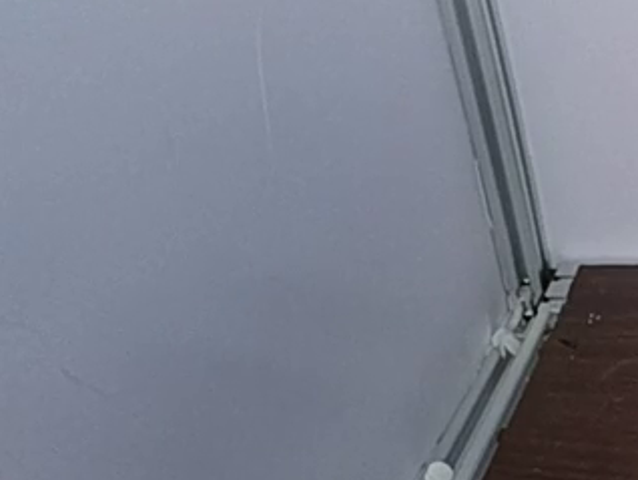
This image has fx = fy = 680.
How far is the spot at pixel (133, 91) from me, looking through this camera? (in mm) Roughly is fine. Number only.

237

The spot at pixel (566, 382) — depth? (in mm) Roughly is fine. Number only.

350

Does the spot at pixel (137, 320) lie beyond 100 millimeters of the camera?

Yes

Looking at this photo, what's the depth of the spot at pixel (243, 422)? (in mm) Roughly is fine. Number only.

261

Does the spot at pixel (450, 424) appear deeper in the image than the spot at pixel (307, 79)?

Yes

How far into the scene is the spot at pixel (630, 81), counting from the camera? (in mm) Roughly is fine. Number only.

414

